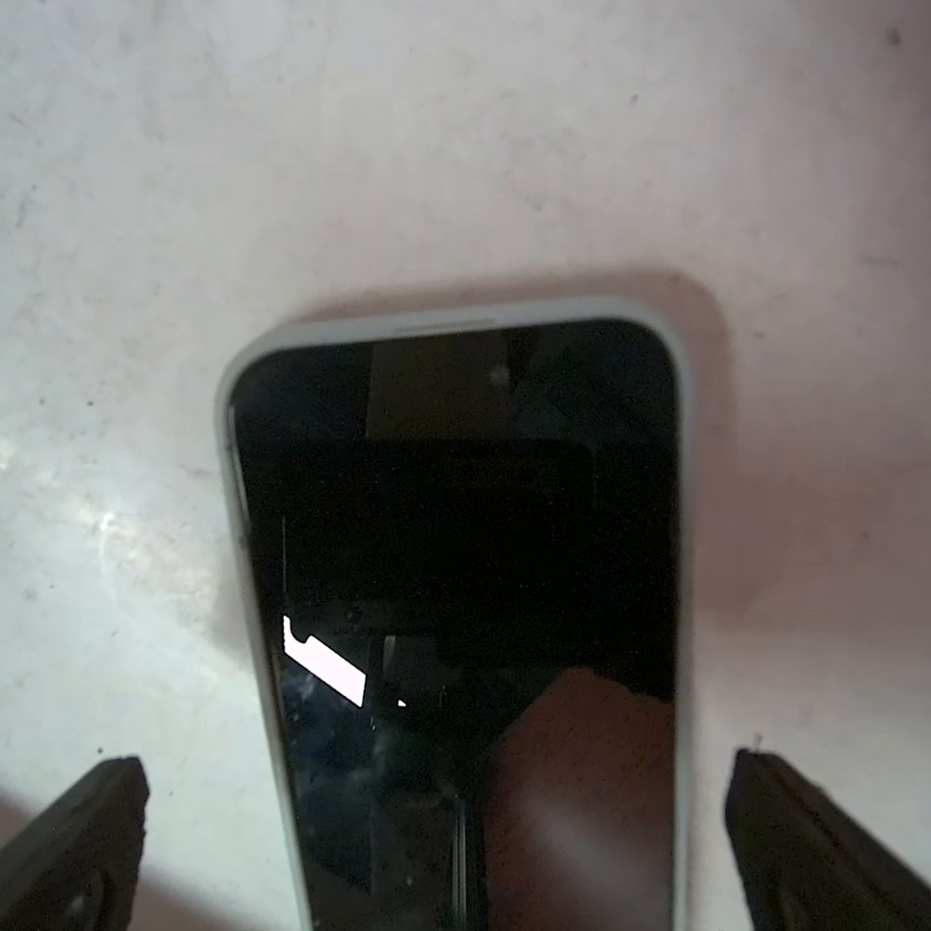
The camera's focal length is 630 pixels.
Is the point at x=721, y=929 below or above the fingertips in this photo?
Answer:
Below.
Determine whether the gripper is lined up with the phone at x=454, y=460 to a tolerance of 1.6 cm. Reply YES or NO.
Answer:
NO
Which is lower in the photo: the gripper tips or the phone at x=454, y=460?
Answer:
The gripper tips.
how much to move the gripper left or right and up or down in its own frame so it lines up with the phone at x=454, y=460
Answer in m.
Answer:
Right: 0.003 m, then up: 0.039 m.
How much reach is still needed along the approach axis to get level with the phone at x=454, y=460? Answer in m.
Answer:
Roughly 0.029 m.
